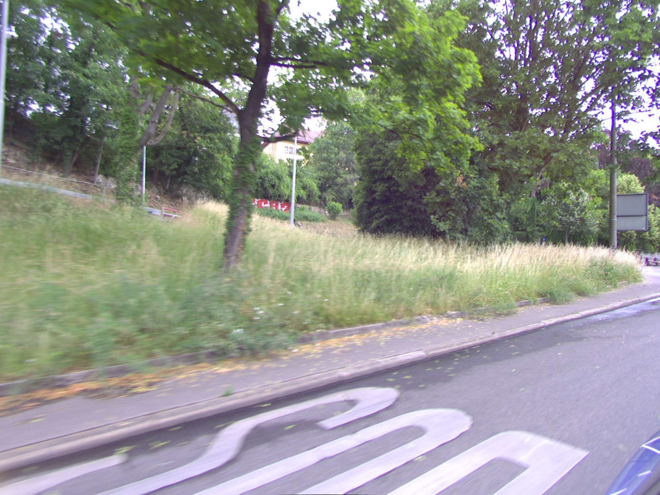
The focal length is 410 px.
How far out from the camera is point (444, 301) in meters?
8.66

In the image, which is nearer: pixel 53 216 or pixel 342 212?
pixel 53 216

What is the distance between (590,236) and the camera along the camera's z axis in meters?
53.4

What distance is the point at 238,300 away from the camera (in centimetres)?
673

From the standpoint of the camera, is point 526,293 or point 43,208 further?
point 43,208

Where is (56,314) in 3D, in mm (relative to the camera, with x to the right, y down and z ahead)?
(-3231, 763, 4820)

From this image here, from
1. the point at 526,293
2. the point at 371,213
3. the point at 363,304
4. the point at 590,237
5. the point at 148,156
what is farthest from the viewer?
the point at 590,237

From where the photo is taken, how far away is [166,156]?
1673 inches

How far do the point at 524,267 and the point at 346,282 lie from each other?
6.60 metres

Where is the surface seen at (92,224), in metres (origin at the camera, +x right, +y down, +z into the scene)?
(-6.98, -0.65, 11.97)

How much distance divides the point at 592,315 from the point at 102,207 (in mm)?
18157

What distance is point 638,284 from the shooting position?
55.4 ft

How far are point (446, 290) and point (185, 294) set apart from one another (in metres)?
5.96

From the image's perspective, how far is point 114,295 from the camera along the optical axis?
5.63 meters

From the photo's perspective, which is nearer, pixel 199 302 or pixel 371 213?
pixel 199 302

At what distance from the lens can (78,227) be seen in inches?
471

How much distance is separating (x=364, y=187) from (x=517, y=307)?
21593 millimetres

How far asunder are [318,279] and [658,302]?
11087 millimetres

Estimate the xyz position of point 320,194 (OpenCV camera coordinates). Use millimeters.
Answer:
(-1607, -8528, 68122)

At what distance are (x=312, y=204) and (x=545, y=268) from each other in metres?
54.3

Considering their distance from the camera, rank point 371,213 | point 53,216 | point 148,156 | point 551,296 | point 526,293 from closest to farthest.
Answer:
point 526,293
point 551,296
point 53,216
point 371,213
point 148,156

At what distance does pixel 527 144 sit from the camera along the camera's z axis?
15.3m

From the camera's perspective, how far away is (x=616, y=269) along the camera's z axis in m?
16.6
